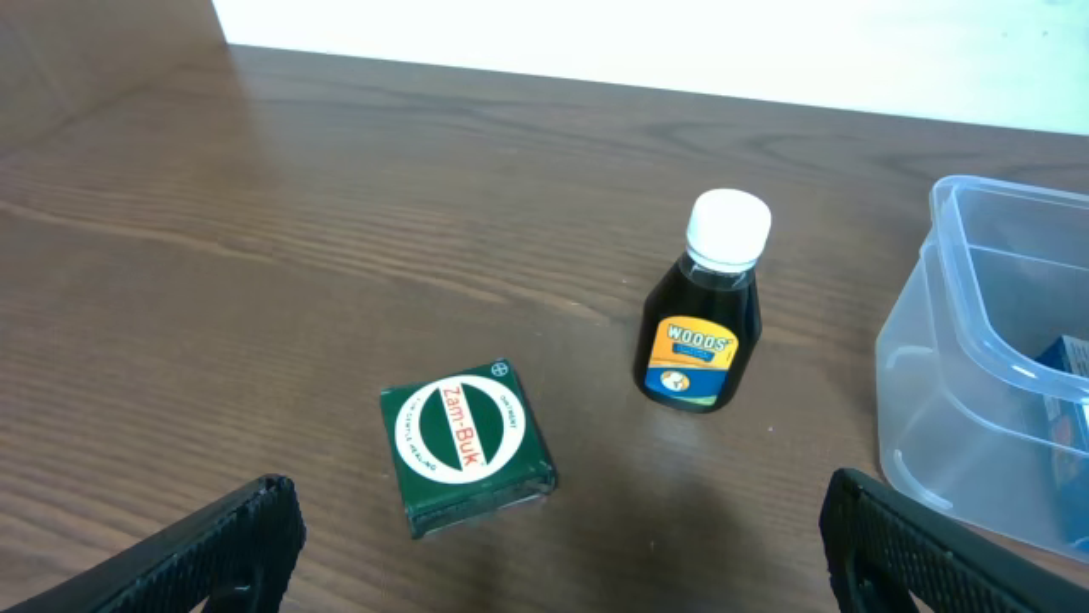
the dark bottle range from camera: 0.236 metres
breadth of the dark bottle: 0.046 metres
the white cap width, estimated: 0.029 metres
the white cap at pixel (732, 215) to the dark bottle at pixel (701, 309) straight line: 0.043 metres
